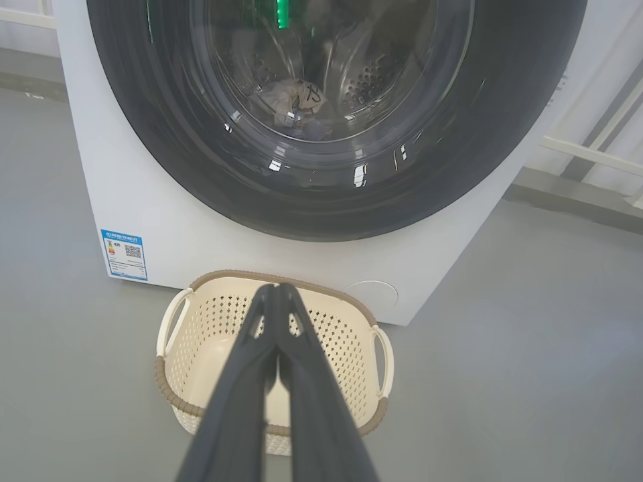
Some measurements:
> Does pixel (x=582, y=162) lie beyond 60 cm of the camera?
Yes.
> Estimate depth: pixel (x=613, y=159). Answer in a sentence.
Pixel (x=613, y=159) sits about 133.6 cm away.
> How far back from the lens is pixel (x=331, y=246)? Answer in a sentence.
I'd say 52.4 cm.
> What's the distance from my viewpoint to pixel (x=193, y=290)? Tell me briefly.
45.6 cm.
> What's the distance from my viewpoint to pixel (x=33, y=293)? Answer in a sentence.
Pixel (x=33, y=293) sits about 50.9 cm away.
> Pixel (x=108, y=221) is how far from the camera? Answer in a sentence.
That's 48.7 cm.
> does pixel (x=32, y=258) sit further than 34 cm away from the lens
Yes.
